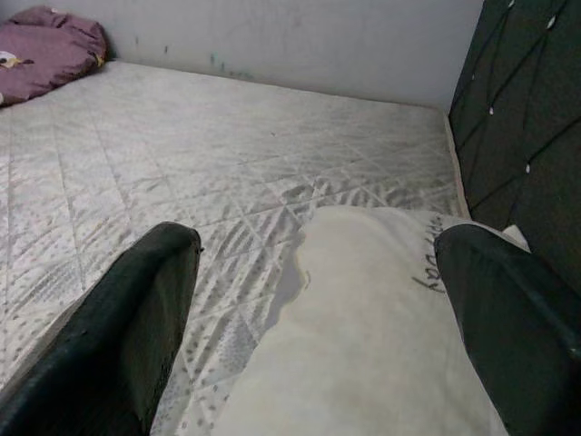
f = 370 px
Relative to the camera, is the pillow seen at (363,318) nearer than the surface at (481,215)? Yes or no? yes
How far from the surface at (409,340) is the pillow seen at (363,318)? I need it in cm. 4.3
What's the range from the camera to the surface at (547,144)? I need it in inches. 19.5
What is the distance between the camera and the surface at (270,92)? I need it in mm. 1249
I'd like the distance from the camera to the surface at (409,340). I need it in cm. 32.5
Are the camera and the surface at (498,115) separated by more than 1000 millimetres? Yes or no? no
